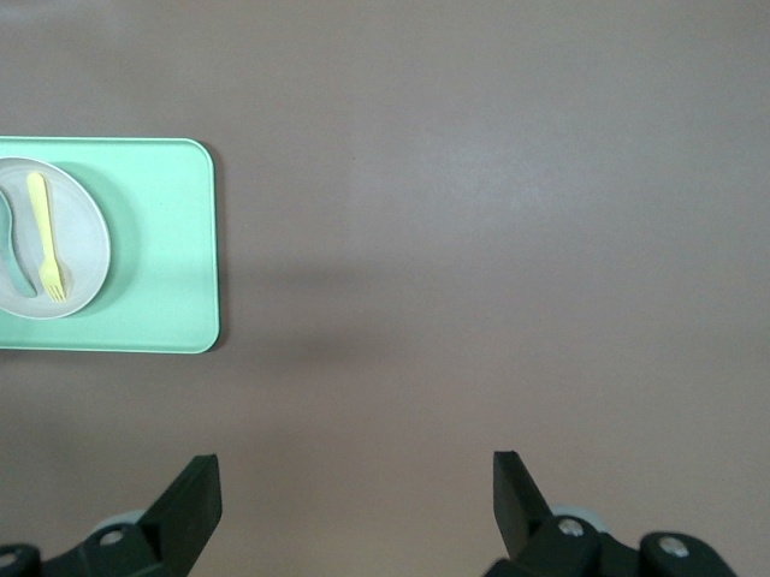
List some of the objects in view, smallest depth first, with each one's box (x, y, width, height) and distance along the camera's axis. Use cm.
- mint green tray: [0, 137, 219, 216], 56.8 cm
- yellow fork: [26, 172, 40, 131], 57.2 cm
- white plate: [0, 157, 111, 163], 57.6 cm
- teal knife: [0, 192, 37, 106], 57.8 cm

